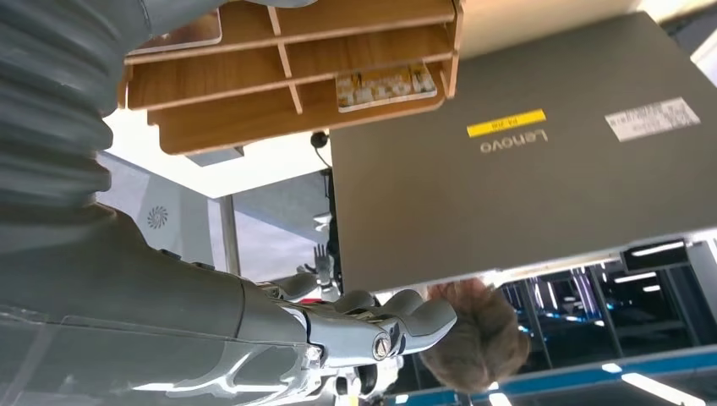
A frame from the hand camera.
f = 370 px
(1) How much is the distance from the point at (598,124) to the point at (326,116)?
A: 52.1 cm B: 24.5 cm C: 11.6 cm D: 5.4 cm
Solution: B
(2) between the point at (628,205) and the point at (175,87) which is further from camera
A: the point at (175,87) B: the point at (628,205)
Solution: B
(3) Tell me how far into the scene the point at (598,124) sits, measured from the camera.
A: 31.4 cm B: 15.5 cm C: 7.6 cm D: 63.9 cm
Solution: A
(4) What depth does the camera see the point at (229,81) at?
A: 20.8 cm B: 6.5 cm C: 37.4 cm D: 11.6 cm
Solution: A
